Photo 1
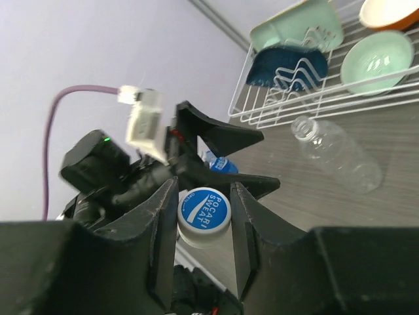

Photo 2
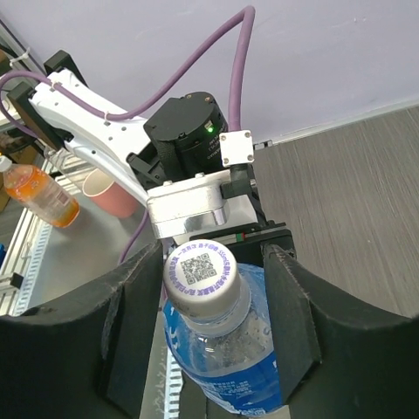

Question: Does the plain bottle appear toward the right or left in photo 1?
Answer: right

